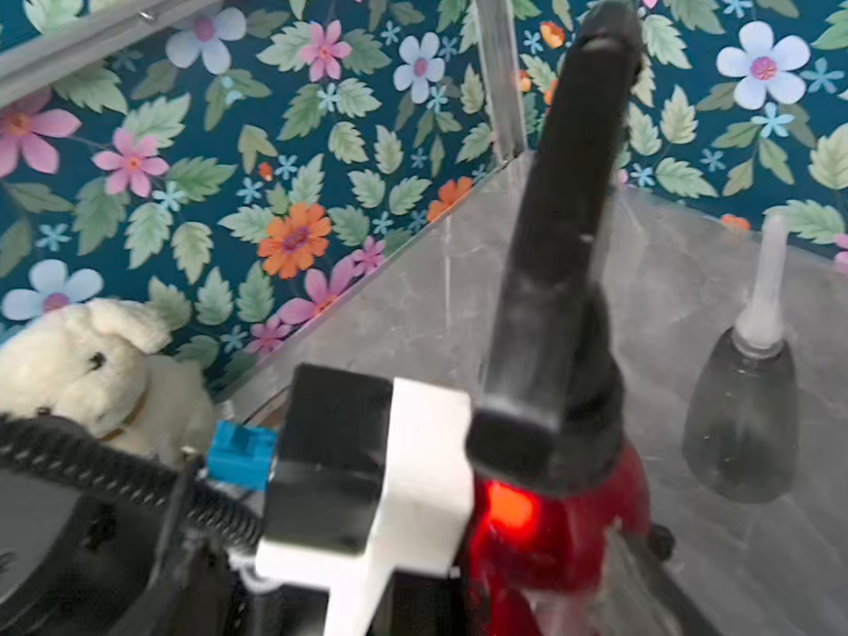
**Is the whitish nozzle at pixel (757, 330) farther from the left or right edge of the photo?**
left

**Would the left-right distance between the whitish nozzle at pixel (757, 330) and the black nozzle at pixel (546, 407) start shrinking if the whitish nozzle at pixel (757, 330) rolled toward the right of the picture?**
no

